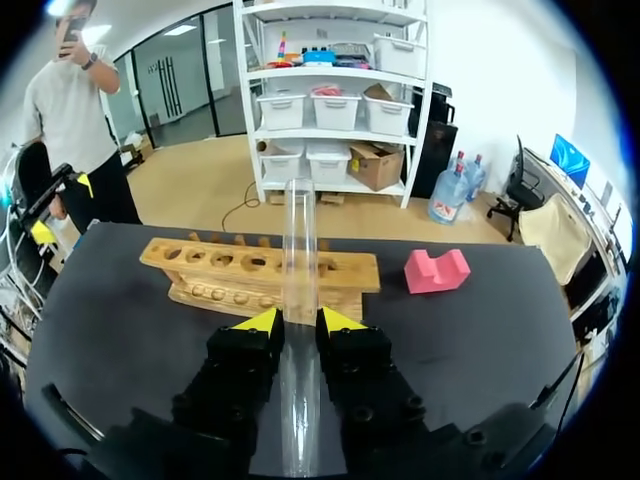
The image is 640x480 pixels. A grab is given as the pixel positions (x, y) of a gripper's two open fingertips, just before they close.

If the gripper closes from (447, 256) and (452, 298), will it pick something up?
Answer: Yes

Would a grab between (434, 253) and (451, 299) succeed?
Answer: Yes

